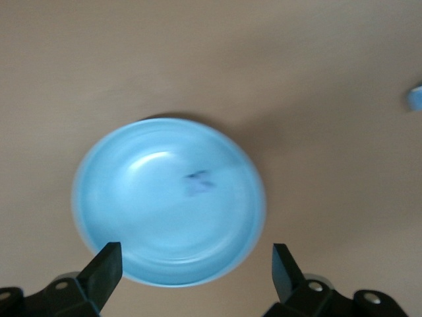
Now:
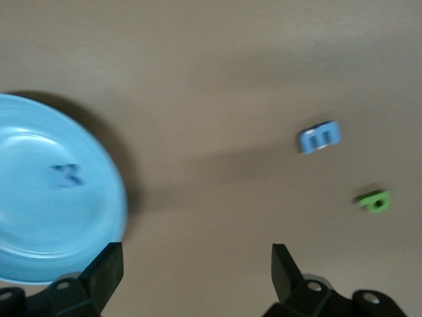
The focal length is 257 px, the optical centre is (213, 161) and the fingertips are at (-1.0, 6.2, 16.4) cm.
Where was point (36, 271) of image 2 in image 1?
[183, 274]
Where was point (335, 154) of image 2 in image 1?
out of view
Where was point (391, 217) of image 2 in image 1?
out of view
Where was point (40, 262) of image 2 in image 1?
[184, 266]
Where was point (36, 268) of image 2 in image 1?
[182, 272]
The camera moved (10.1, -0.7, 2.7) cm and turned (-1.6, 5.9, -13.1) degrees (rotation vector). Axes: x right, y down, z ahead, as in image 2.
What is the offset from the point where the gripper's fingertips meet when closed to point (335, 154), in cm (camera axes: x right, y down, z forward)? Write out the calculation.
Match in image 1: out of view, so can't triangulate
Estimated depth ≈ 27.2 cm
Right of the camera ≈ 13.1 cm
Down from the camera ≈ -0.8 cm
Offset = (right, down, depth) − fingertips = (13.1, -0.8, 27.2) − (-1.0, 6.2, 16.4) = (14.1, -7.0, 10.8) cm
Between the fingers? no
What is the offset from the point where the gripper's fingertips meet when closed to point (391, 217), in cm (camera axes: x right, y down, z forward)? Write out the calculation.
Match in image 1: out of view, so can't triangulate
Estimated depth ≈ 30.1 cm
Right of the camera ≈ 21.3 cm
Down from the camera ≈ 6.7 cm
Offset = (right, down, depth) − fingertips = (21.3, 6.7, 30.1) − (-1.0, 6.2, 16.4) = (22.3, 0.5, 13.7) cm
Between the fingers? no
